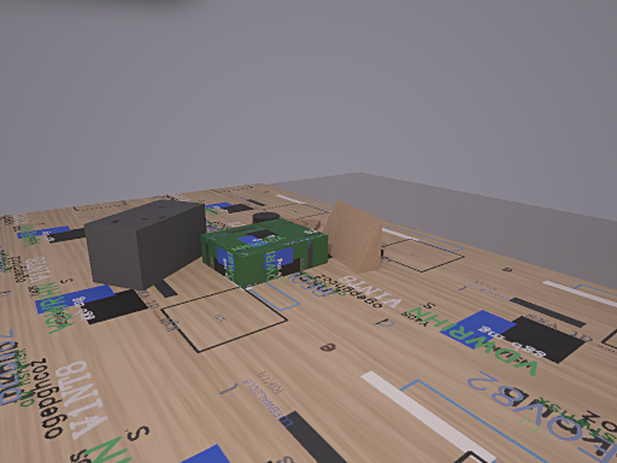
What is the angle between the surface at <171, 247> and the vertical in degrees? 0
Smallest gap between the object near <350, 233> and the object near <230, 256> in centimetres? 1.8
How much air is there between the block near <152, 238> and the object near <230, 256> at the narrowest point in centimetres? 1.4
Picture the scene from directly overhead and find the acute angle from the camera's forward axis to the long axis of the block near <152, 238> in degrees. 19
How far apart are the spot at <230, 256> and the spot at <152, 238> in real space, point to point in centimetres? 9.2
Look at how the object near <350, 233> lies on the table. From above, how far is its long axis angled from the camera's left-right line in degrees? 66
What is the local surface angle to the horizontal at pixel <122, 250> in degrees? 90
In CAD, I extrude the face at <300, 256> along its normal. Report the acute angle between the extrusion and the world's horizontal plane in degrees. 0
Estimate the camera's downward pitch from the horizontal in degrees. 17
